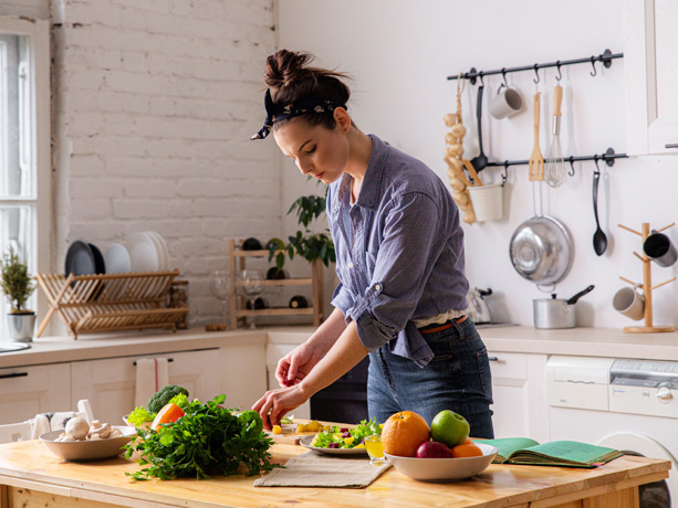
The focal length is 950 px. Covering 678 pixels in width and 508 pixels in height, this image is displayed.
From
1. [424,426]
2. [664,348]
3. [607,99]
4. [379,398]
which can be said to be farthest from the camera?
[607,99]

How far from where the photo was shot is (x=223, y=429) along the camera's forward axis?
177cm

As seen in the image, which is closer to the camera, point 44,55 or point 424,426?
point 424,426

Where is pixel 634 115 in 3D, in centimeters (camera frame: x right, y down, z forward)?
(103, -48, 329)

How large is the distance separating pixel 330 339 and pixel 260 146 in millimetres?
2623

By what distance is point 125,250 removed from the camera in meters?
4.03

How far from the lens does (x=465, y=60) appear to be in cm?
412

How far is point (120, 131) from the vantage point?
425 centimetres

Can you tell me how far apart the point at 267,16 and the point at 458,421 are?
11.8ft

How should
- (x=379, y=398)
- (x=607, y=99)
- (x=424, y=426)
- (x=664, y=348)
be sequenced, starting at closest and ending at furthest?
(x=424, y=426) < (x=379, y=398) < (x=664, y=348) < (x=607, y=99)

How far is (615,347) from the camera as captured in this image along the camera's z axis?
3126 millimetres

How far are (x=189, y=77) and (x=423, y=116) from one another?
1131 millimetres

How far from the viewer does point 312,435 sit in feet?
6.79

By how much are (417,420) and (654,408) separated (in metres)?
1.61

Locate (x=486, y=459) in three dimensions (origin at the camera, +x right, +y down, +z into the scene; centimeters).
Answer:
(25, 35, 162)

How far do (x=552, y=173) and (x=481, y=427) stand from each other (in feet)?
6.01

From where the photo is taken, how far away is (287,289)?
473 centimetres

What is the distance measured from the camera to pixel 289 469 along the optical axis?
177 centimetres

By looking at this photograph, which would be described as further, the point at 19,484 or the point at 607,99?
the point at 607,99

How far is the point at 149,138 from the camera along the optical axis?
436 centimetres

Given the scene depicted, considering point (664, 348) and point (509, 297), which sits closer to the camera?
point (664, 348)

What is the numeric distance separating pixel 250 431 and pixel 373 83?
2.95 metres

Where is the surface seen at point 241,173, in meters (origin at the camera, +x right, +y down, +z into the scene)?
(-0.48, -0.40, 4.70)
